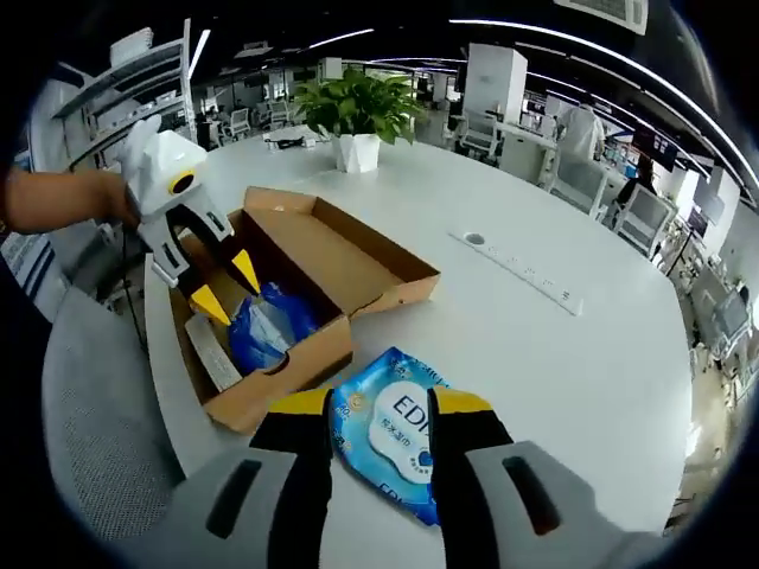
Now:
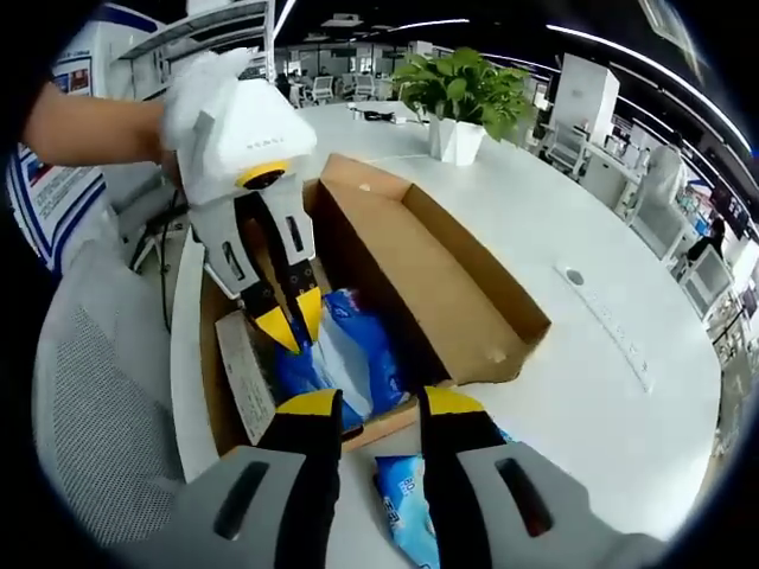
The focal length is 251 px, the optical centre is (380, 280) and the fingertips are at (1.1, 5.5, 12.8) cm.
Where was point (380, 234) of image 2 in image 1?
[292, 238]
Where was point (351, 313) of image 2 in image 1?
[277, 296]
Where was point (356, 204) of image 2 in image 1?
[272, 221]
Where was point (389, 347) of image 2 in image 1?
[308, 313]
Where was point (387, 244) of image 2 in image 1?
[295, 244]
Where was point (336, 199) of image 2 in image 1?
[256, 221]
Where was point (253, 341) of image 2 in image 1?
[213, 330]
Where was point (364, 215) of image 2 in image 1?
[278, 226]
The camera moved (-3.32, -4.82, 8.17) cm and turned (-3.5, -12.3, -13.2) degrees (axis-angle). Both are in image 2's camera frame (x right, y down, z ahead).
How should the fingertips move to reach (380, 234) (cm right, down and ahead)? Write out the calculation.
In image 1: (292, 238)
Lens distortion: too large to triangulate
Estimated depth ≈ 25.3 cm
Right of the camera = (x - centre x) * depth / focal length = (380 - 380) * 25.3 / 251 = 0.0 cm
Down from the camera = (y - centre y) * depth / focal length = (234 - 280) * 25.3 / 251 = -4.6 cm
From the fingertips = (right, down, depth) - fingertips = (0.0, -4.6, 25.3) - (1.1, 5.5, 12.8) = (-1.1, -10.1, 12.5) cm
Is that point where the fingertips would close? no
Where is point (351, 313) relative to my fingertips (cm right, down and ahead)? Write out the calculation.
In image 1: (277, 296)
Lens distortion: small
Without the rotation = (277, 296) rotated by (3.5, 12.3, 13.2) degrees = (336, 264)
Parallax in y = 264 - 313 = -49 px
Pixels from centre = 264 - 280 = -16 px
Depth = (focal length * move down - pixels from centre * move ahead) / parallax = (251 * (-4.82) - (-16) * 8.17) / (-49) = (-1209.82 - (-130.72)) / (-49) = -1079.1 / (-49) = 22.0 cm
Right of the camera = (x - centre x) * depth / focal length = (351 - 380) * 22.0 / 251 = -2.5 cm
Down from the camera = (y - centre y) * depth / focal length = (313 - 280) * 22.0 / 251 = 2.9 cm
From the fingertips = (right, down, depth) - fingertips = (-2.5, 2.9, 22.0) - (1.1, 5.5, 12.8) = (-3.6, -2.6, 9.2) cm
Is that point where the fingertips would close? no
